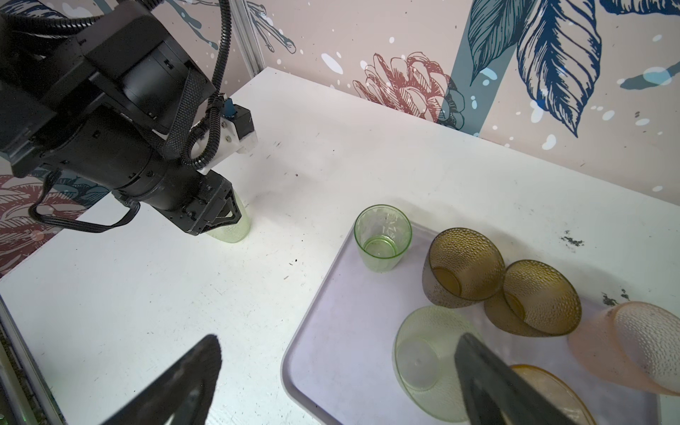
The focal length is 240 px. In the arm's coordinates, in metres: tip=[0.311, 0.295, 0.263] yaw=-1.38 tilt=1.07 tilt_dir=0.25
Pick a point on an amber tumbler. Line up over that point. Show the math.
Amber tumbler: at (464, 266)
Where the gripper would land: (358, 371)
Gap right in the image: about 0.148 m
Gap up in the image: about 0.106 m
Image right, in the arm's axes = (cos(yaw), sin(yaw)) = (cos(-1.38), sin(-1.38)) = (0.190, -0.982)
Image up, in the arm's axes = (-sin(yaw), cos(yaw)) = (0.982, 0.190)
Move = gap right * image right + gap up * image up = 0.148 * (0.190, -0.982) + 0.106 * (0.982, 0.190) = (0.132, -0.125) m
Goal = tip + move = (0.311, 0.295) + (0.132, -0.125) = (0.443, 0.170) m
Distance to move = sqrt(0.132^2 + (-0.125)^2) = 0.182 m
Lined up before moving (within 0.02 m)? 0.182 >= 0.02, so no
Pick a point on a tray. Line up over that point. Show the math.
Tray: at (338, 378)
Where the gripper would land: (358, 371)
Gap right in the image: about -0.024 m
Gap up in the image: about -0.007 m
Image right, in the arm's axes = (cos(yaw), sin(yaw)) = (cos(-1.38), sin(-1.38)) = (0.190, -0.982)
Image up, in the arm's axes = (-sin(yaw), cos(yaw)) = (0.982, 0.190)
Move = gap right * image right + gap up * image up = -0.024 * (0.190, -0.982) + (-0.007) * (0.982, 0.190) = (-0.011, 0.022) m
Goal = tip + move = (0.311, 0.295) + (-0.011, 0.022) = (0.300, 0.317) m
Distance to move = sqrt((-0.011)^2 + 0.022^2) = 0.025 m
Lined up before moving (within 0.02 m)? 0.025 >= 0.02, so no
